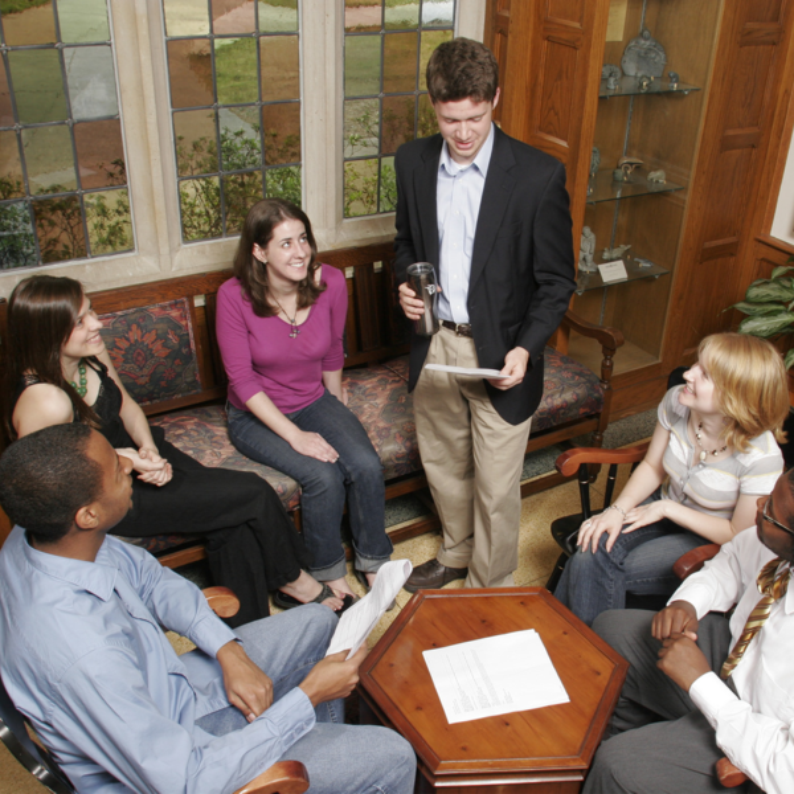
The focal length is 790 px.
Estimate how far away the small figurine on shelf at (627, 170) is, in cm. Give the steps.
Endpoints: (634, 157), (615, 180)
Actual size ≈ 14.2 cm
Apparent size = √((634 - 615)² + (180 - 157)²) = 30 px
Depth = focal length · actual size / apparent size = 790 · 14.2 / 30 = 373.9 cm
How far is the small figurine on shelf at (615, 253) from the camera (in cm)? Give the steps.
Endpoints: (602, 253), (630, 247)
Actual size ≈ 14.1 cm
Apparent size = √((630 - 602)² + (253 - 247)²) = 29 px
Depth = focal length · actual size / apparent size = 790 · 14.1 / 29 = 384.1 cm
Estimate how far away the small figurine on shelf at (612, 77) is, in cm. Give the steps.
Endpoints: (611, 64), (612, 91)
Actual size ≈ 11.6 cm
Apparent size = √((612 - 611)² + (91 - 64)²) = 27 px
Depth = focal length · actual size / apparent size = 790 · 11.6 / 27 = 339.4 cm
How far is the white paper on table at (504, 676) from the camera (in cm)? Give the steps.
Endpoints: (434, 687), (552, 662)
Actual size ≈ 28.5 cm
Apparent size = √((552 - 434)² + (687 - 662)²) = 121 px
Depth = focal length · actual size / apparent size = 790 · 28.5 / 121 = 186.1 cm
